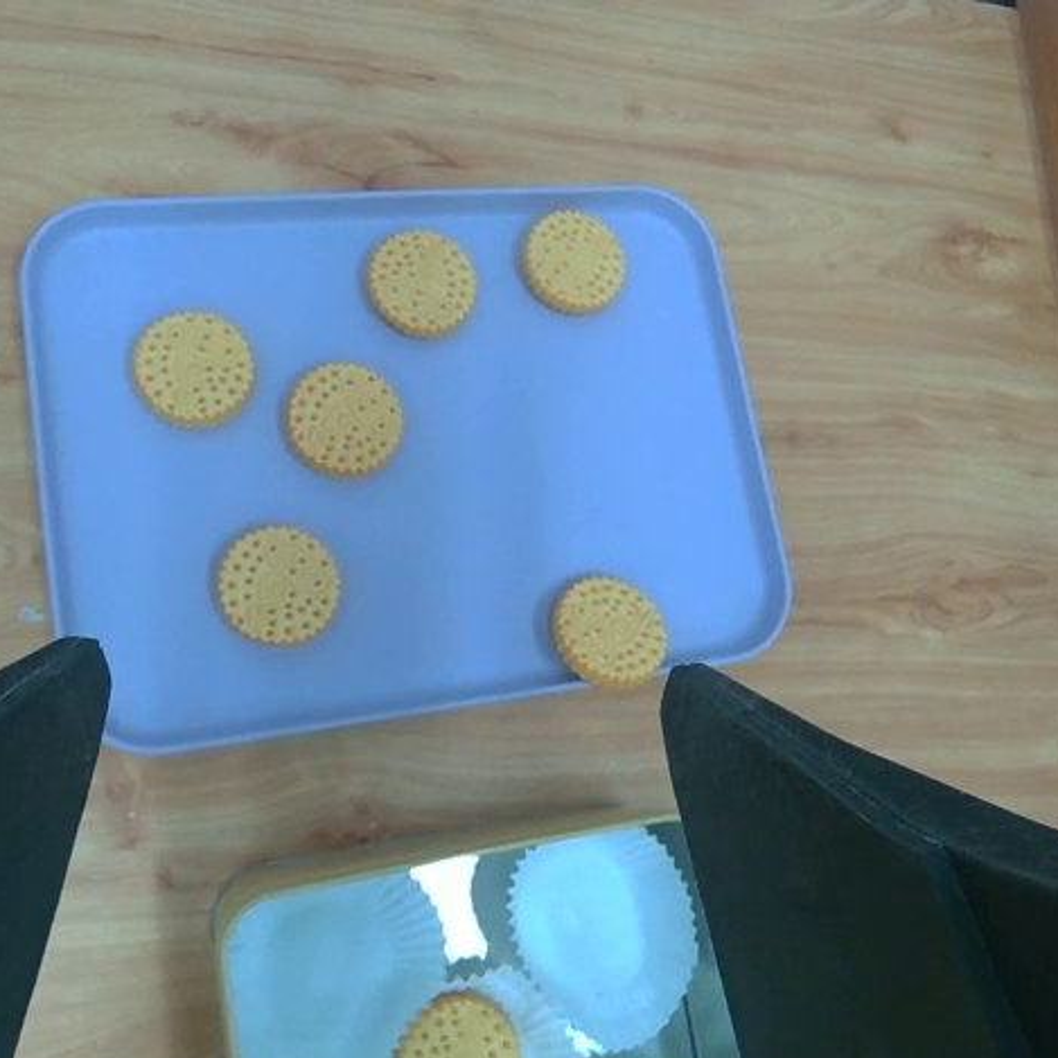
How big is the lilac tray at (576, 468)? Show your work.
Actual size ≈ 31.2 cm
Opposite edges: (42, 492), (746, 380)
Size in the image = √((746 − 42)² + (492 − 380)²) = 713 px
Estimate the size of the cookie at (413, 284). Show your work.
Actual size ≈ 4.7 cm
Opposite edges: (368, 284), (474, 284)
Size in the image = 474 − 368 = 106 px
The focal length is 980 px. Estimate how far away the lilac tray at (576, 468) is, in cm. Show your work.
Depth = focal length × actual size ÷ size in the image = 980 × 31.2 ÷ 713 = 42.9 cm
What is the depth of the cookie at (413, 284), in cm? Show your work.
Depth = focal length × actual size ÷ size in the image = 980 × 4.7 ÷ 106 = 43.5 cm
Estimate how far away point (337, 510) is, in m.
0.398
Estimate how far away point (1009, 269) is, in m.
0.505
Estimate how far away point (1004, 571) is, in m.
0.469
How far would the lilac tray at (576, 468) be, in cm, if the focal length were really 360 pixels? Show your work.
Depth = focal length × actual size ÷ size in the image = 360 × 31.2 ÷ 713 = 15.8 cm
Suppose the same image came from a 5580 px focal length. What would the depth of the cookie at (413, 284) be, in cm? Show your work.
Depth = focal length × actual size ÷ size in the image = 5580 × 4.7 ÷ 106 = 247.4 cm
